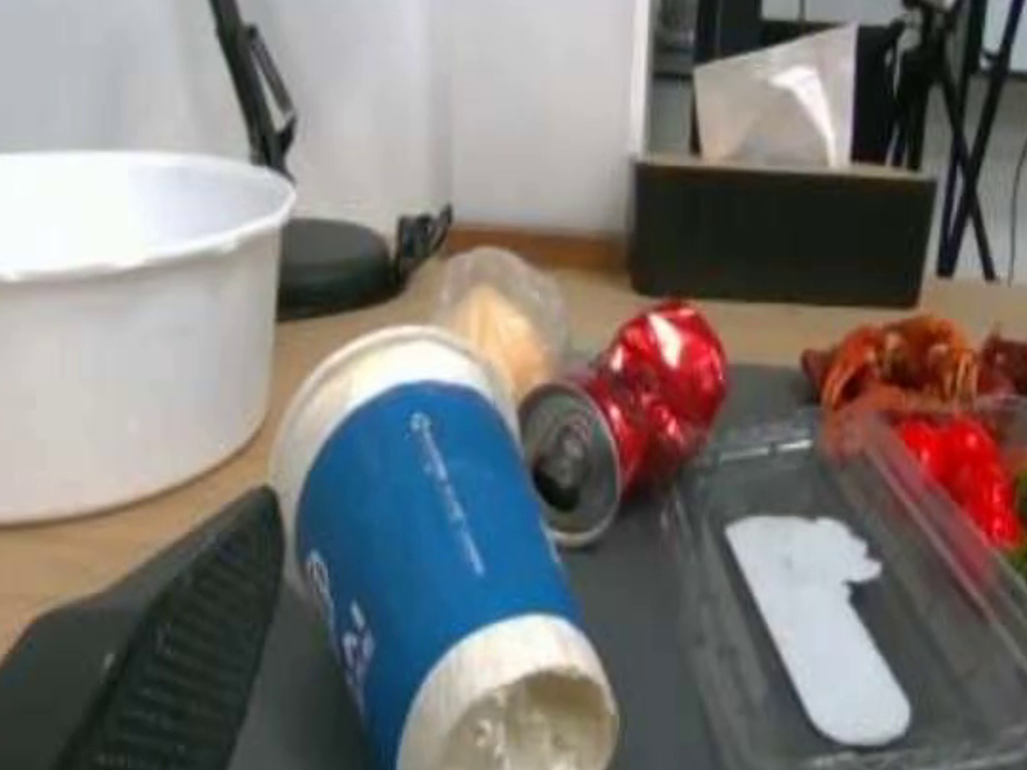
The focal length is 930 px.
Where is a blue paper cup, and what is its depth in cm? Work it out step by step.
Position in the image: (444, 587)
Edges: (328, 633), (558, 556)
Size in the image = √((558 - 328)² + (633 - 556)²) = 243 px
True size ≈ 6.7 cm
Depth = focal length × true size / size in the image = 930 × 6.7 / 243 = 25.6 cm
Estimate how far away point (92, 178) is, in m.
0.543
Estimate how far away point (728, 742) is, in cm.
28.5
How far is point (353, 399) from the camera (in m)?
0.292
